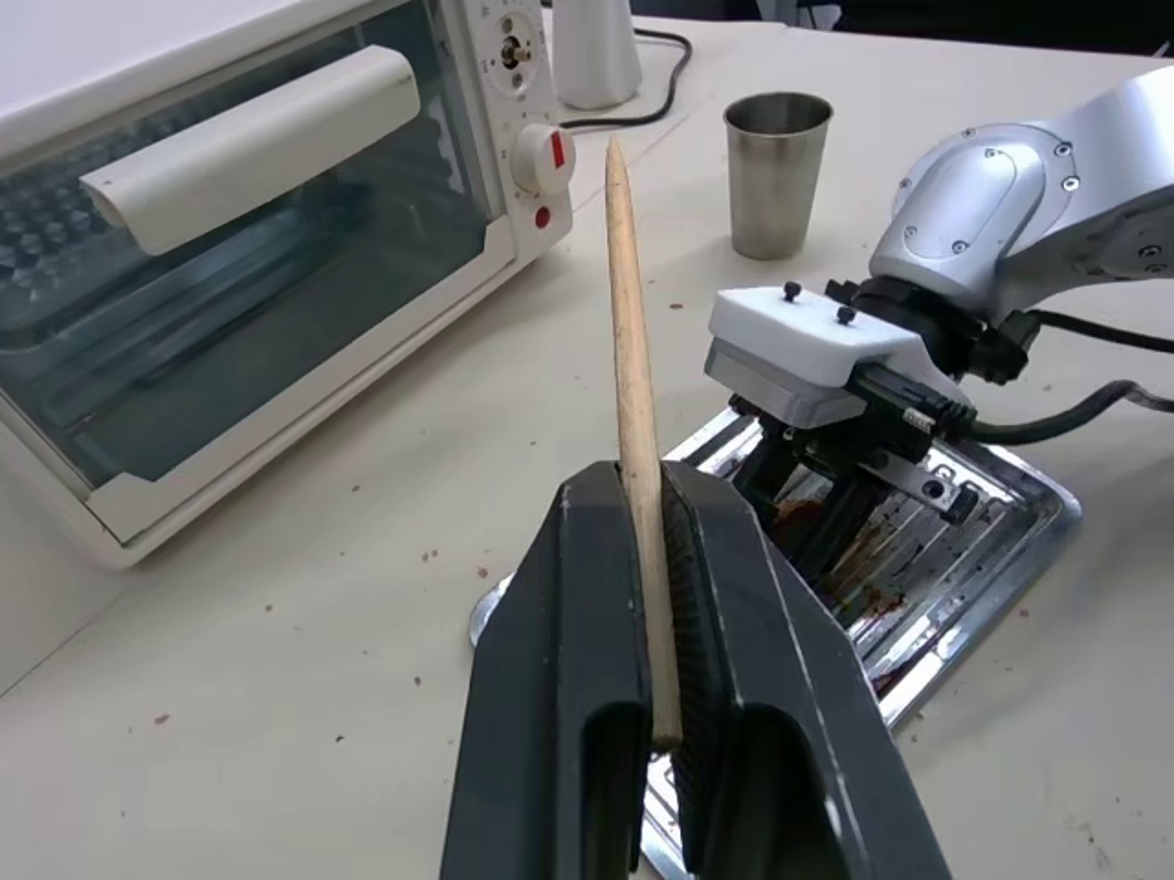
Let's figure out how wide the cup at column 780, row 184 is.
Answer:
Approx. 5.1 cm.
How long is it, the cup at column 780, row 184?
Answer:
Approx. 9.9 cm.
Checking: how far is the ridged silver tray at column 923, row 585 from my camera right now?
Answer:
Approx. 27.7 cm.
Where along the depth axis is the wooden skewer at column 633, row 374, counting from the camera?
Answer:
Approx. 10.8 cm.
What's the range from the camera to the cup at column 780, row 184?
Answer:
Approx. 42.1 cm.
